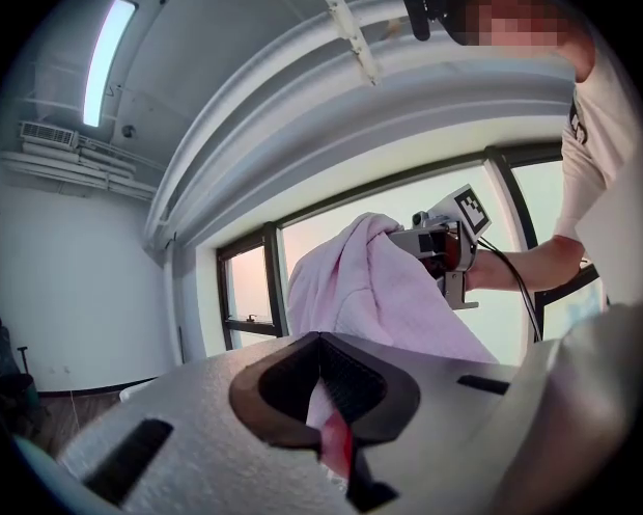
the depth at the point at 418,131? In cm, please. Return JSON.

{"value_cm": 54.7}

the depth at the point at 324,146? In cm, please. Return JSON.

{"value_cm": 77.3}

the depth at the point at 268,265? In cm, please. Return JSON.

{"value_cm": 125.3}

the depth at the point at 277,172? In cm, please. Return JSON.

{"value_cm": 92.8}

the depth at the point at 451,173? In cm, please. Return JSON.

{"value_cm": 74.2}

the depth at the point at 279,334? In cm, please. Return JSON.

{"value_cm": 116.0}

